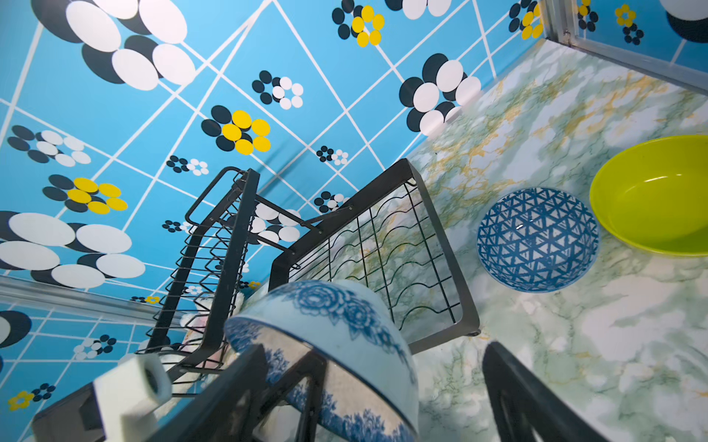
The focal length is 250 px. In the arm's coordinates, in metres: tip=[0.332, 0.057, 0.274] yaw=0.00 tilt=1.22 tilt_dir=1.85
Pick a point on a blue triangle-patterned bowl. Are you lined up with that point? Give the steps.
Blue triangle-patterned bowl: pixel (537, 234)
Where the gripper would land if it went straight down: (518, 402)
Offset right in the picture ~ 0.079 m
Offset up in the picture ~ 0.160 m
Picture right, in the arm's axes = (cos(yaw), sin(yaw)) = (cos(0.00), sin(0.00)) = (1.000, 0.000)
Picture up, in the arm's axes = (-sin(yaw), cos(yaw)) = (0.000, 1.000)
Move = offset right * picture right + offset up * picture up = 0.079 * (1.000, 0.000) + 0.160 * (0.000, 1.000) = (0.079, 0.160) m
Target = tip + move = (0.332, 0.057) + (0.079, 0.160) = (0.411, 0.217) m
Length of the move = sqrt(0.079**2 + 0.160**2) = 0.178 m
Lined up (within 0.02 m)? 0.178 >= 0.02, so no
